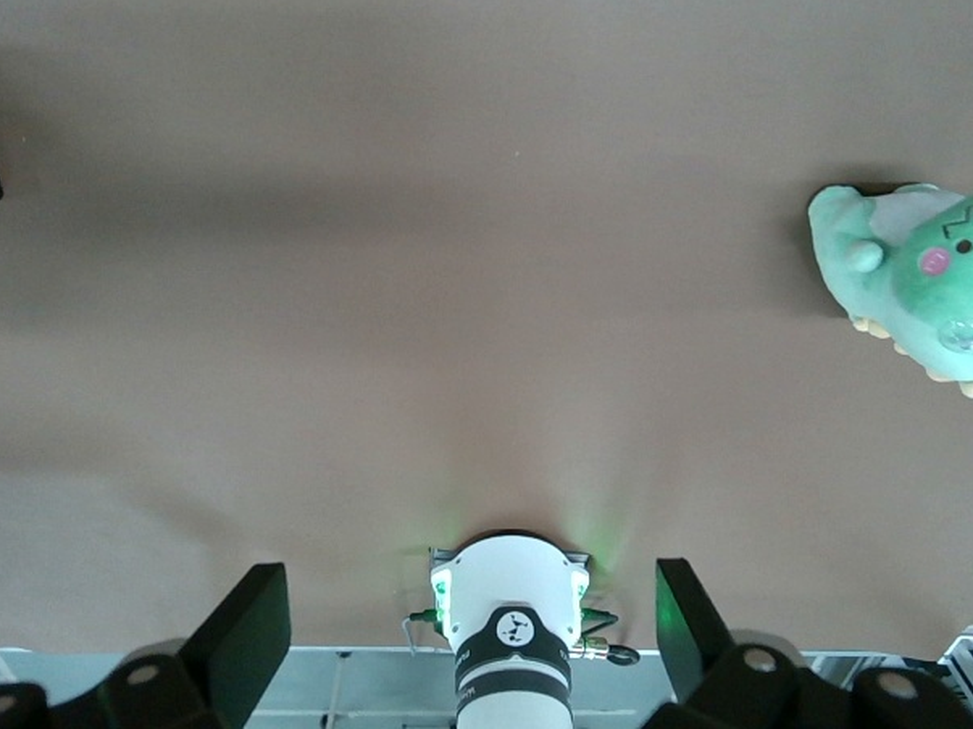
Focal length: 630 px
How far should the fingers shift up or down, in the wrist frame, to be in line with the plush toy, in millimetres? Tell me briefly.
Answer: 85 mm up in the wrist view.
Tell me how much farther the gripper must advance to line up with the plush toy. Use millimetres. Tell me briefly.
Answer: Around 231 mm forward.
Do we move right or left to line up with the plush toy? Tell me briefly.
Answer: It's right for the plush toy.
